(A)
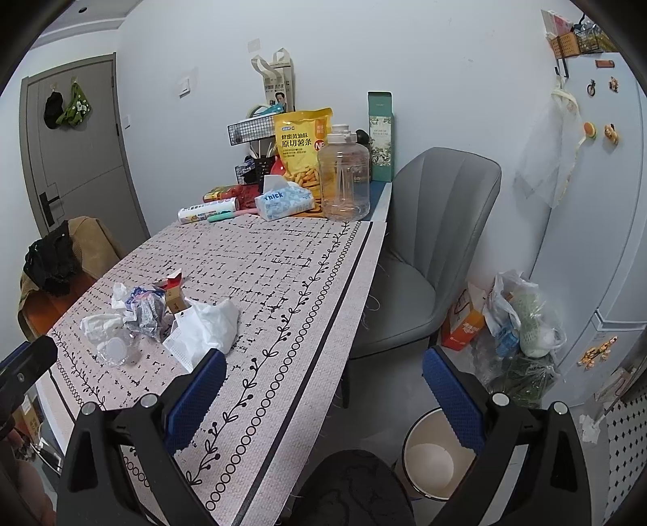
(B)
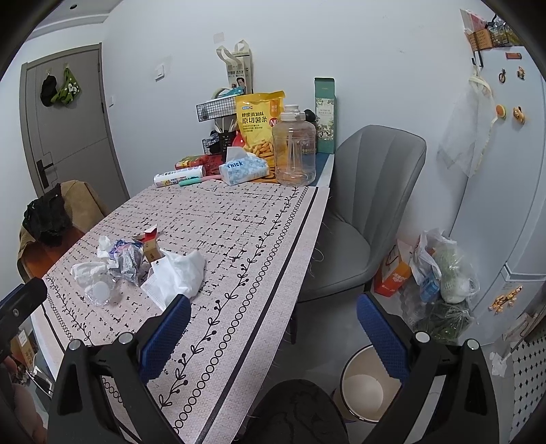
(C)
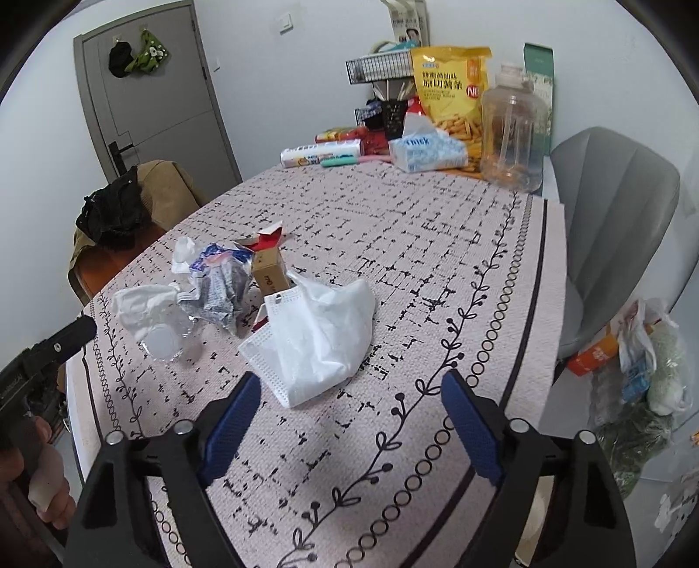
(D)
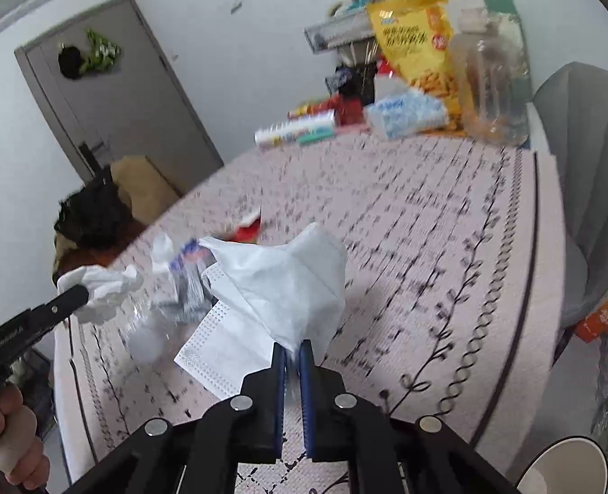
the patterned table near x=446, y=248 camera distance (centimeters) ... 22.9
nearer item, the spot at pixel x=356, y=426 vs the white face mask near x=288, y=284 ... spot at pixel x=356, y=426
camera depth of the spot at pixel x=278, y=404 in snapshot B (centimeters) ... 29.1
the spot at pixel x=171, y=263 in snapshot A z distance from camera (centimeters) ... 49.0
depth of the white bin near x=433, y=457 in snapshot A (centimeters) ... 53.7
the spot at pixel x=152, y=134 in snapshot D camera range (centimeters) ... 151.2
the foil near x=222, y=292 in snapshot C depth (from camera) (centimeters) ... 21.2
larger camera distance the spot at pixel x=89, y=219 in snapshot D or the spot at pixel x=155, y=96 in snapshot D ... spot at pixel x=155, y=96 in snapshot D
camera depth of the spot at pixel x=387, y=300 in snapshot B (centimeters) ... 104.0
